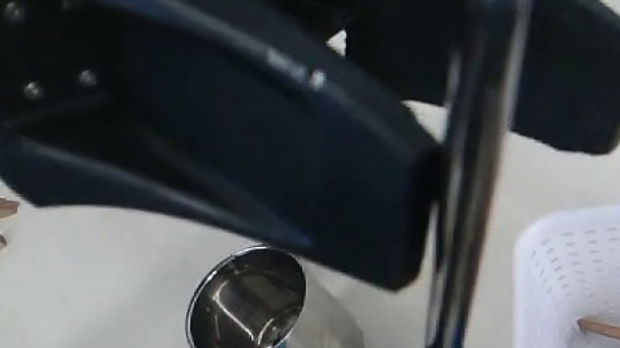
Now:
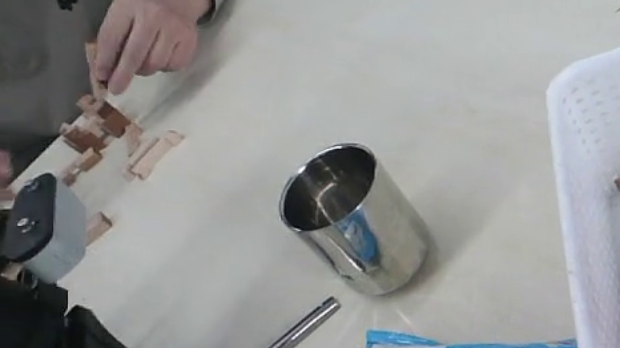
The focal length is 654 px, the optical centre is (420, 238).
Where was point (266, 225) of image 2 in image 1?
[181, 283]
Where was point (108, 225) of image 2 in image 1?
[2, 245]
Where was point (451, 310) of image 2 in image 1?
out of view
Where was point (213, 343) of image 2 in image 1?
out of view
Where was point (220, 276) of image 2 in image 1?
[121, 340]
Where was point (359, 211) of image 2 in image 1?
[280, 344]
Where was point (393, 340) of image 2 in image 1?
out of view
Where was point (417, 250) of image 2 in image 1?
out of view
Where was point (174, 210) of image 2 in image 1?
[78, 239]
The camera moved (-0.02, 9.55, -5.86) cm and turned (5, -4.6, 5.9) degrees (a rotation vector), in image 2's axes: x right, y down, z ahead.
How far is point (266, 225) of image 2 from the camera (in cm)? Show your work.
In image 1: (181, 283)
Lens distortion: small
With the camera's turn undone = (181, 283) rotated by (-5, 4.6, -5.9) degrees = (245, 360)
Parallax in y = 360 - 225 = 135 px
Pixels from centre = 360 - 238 = 122 px
Depth = (focal length * move down - pixels from centre * move ahead) / parallax = (654 * 9.55 - 122 * (-5.86)) / 135 = (6245.7 - (-714.92)) / 135 = 6960.62 / 135 = 51.6 cm
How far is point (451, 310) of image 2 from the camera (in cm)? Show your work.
In image 1: out of view, so can't triangulate
Depth: about 39.2 cm
